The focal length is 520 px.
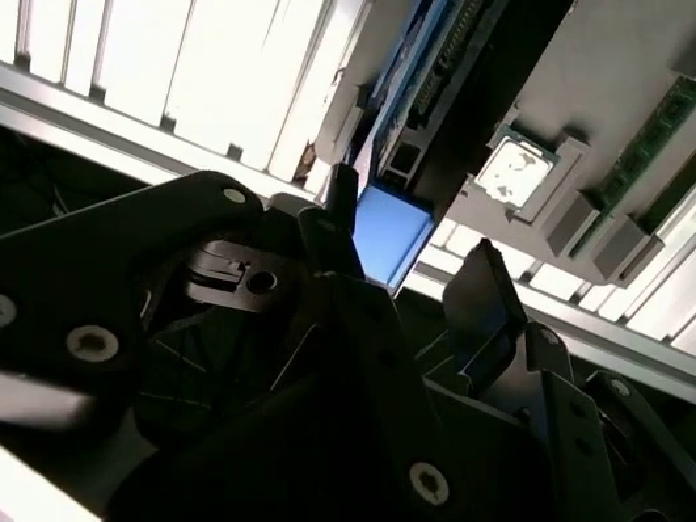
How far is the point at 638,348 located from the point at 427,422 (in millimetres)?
354

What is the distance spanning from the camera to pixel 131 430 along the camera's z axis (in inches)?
2.77

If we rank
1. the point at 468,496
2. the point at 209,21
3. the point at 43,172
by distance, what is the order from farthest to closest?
the point at 43,172
the point at 209,21
the point at 468,496

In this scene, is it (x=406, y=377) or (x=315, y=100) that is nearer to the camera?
(x=406, y=377)

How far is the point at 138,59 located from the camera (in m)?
0.279

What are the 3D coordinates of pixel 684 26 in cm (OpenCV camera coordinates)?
(16.7, -11.6, 24.9)

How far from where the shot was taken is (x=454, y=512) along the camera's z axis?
0.201 ft

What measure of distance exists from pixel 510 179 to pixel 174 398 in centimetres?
147.8

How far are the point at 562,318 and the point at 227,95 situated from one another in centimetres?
25.9

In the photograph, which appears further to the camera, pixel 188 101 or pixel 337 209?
pixel 188 101

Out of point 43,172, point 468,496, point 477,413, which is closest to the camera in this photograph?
point 468,496

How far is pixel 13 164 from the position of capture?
47.63 inches

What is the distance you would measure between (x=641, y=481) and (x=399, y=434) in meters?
0.058

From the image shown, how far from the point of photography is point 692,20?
247 millimetres

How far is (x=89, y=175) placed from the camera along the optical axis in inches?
47.79

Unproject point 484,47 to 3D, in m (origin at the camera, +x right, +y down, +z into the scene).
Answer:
(0.032, -0.050, 0.121)

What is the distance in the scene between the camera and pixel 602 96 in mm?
267

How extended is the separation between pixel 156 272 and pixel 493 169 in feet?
0.745

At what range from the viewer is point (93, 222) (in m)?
0.085

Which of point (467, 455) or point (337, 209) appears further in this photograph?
point (337, 209)

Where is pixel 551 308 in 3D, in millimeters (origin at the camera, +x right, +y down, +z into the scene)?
(139, 33, 347)

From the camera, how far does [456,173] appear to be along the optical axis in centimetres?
13.7

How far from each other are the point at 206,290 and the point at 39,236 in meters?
0.032
